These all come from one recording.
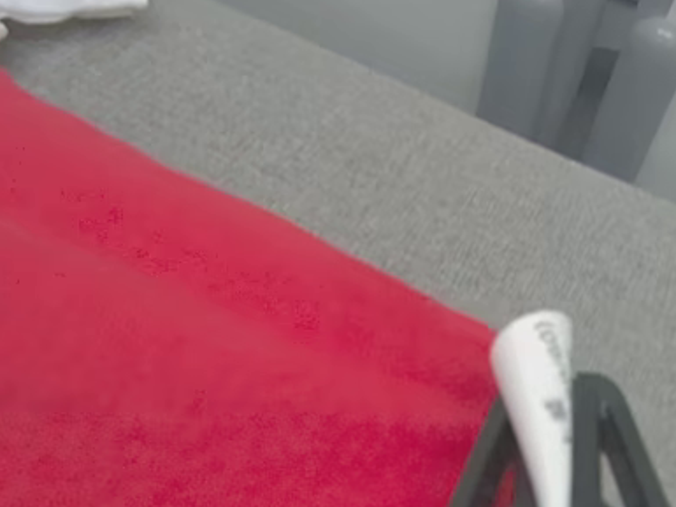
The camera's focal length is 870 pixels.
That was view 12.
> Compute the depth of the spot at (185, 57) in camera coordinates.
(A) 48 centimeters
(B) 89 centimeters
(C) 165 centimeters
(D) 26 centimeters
D
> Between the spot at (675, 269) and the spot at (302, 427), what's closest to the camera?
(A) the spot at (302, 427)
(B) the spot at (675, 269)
A
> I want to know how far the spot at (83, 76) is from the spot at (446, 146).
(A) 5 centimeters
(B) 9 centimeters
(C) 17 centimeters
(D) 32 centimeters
B
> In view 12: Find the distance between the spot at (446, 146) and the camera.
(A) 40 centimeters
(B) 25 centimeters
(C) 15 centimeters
B
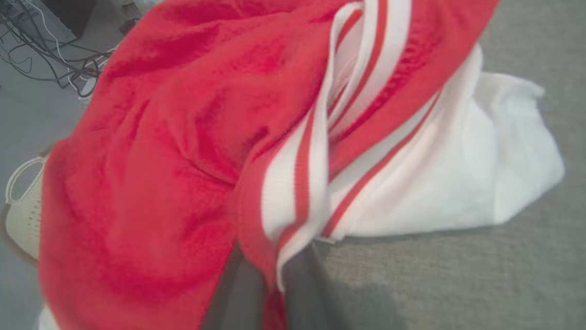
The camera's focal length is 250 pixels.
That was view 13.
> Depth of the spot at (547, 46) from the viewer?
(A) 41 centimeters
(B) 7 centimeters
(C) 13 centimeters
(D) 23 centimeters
C
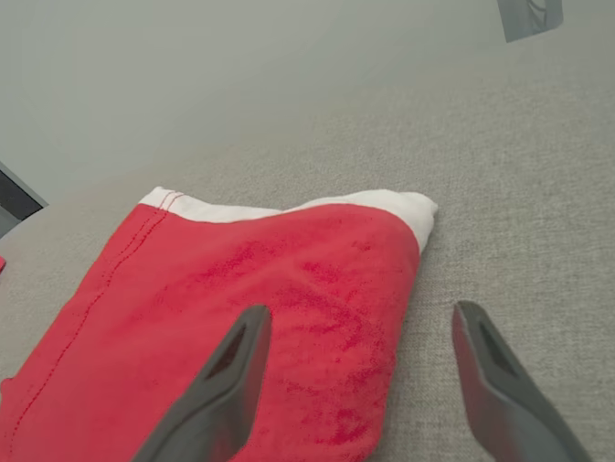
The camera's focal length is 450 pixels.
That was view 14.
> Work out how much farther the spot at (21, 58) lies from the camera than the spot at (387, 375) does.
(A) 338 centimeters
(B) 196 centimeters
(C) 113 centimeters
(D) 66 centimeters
D
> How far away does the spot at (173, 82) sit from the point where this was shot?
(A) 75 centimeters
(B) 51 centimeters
A
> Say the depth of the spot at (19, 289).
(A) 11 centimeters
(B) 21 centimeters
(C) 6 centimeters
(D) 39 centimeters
D
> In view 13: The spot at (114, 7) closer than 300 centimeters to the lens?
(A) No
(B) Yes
B
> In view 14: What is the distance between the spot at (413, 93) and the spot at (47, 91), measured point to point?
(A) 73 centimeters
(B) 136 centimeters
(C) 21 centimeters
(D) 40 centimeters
A
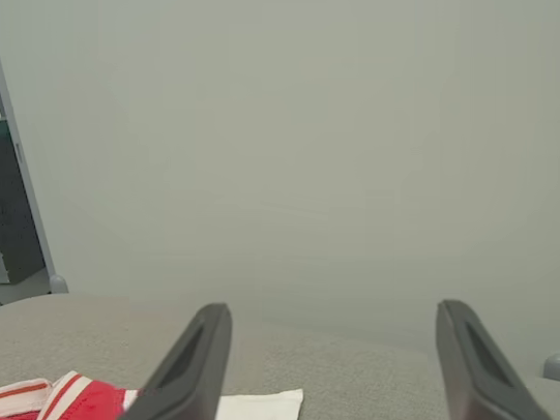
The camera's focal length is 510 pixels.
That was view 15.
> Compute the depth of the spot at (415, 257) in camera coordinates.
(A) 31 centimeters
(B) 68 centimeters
B
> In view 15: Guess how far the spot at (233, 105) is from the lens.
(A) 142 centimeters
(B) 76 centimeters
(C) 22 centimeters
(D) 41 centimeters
B
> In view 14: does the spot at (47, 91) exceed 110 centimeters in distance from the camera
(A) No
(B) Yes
A
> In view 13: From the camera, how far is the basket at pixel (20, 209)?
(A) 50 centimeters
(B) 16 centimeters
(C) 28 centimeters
A
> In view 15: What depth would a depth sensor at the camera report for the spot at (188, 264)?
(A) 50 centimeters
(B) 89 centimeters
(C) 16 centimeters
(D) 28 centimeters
B
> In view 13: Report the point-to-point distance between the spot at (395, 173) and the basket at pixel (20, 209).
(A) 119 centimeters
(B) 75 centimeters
B
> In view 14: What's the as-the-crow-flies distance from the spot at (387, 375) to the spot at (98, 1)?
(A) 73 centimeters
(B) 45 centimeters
A
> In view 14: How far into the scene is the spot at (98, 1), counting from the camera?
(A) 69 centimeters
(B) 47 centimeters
A
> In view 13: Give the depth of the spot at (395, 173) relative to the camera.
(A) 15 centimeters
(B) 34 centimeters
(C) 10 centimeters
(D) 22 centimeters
C
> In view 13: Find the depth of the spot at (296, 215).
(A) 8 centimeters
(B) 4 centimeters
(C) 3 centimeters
A
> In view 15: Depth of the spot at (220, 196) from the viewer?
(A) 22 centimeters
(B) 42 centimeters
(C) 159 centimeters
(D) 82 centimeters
D
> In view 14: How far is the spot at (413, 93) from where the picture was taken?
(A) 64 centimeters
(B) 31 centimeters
B
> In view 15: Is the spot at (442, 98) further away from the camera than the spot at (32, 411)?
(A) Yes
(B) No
A
